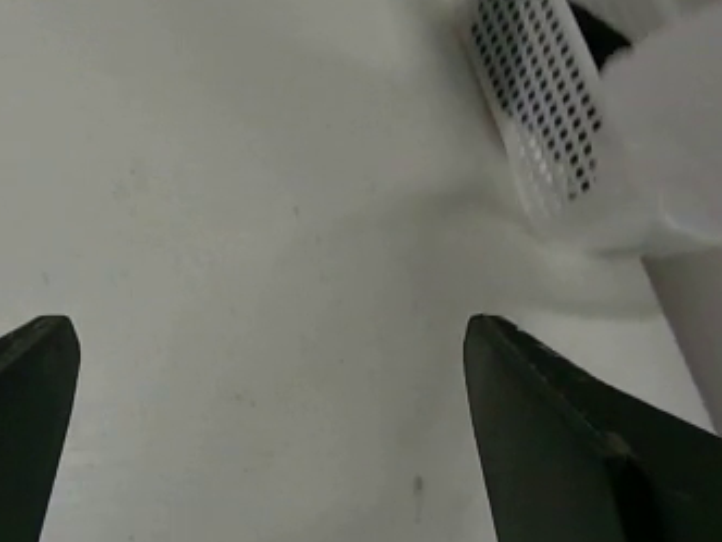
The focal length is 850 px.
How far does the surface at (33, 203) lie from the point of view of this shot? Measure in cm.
That's 35.2 cm.
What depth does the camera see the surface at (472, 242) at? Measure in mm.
About 584 mm from the camera.
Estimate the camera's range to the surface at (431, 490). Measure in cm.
It's about 45.2 cm away.
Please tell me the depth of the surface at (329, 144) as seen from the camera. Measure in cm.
51.7 cm from the camera.
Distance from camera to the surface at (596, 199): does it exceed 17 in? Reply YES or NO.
YES
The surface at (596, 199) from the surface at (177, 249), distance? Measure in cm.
I get 31.9 cm.
